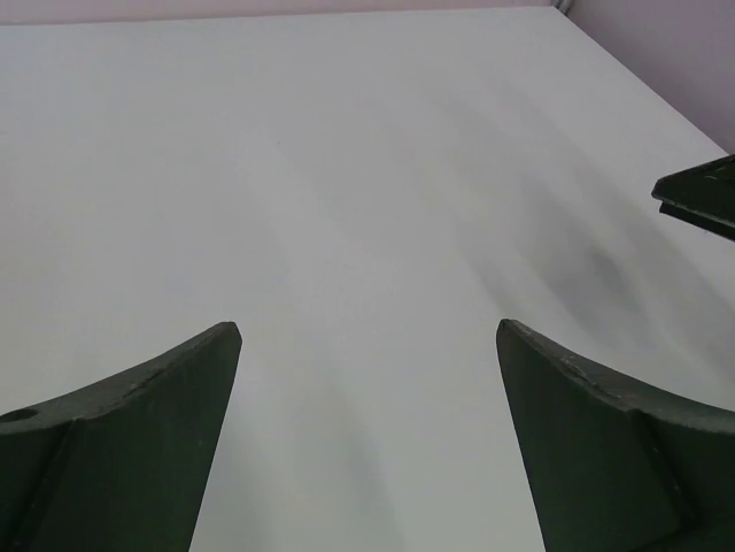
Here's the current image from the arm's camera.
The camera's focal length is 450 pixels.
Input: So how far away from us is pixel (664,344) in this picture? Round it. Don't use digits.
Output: forty centimetres
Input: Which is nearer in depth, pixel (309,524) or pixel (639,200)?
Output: pixel (309,524)
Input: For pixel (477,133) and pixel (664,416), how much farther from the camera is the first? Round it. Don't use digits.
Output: forty-six centimetres
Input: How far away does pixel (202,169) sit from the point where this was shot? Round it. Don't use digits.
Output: forty-two centimetres
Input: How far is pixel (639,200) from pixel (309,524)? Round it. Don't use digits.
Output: forty-nine centimetres
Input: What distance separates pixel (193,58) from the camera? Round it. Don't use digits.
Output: fifty-one centimetres
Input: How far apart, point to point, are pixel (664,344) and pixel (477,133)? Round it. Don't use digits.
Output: thirty centimetres
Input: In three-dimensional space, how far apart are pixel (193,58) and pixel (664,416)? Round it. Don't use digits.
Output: fifty-seven centimetres
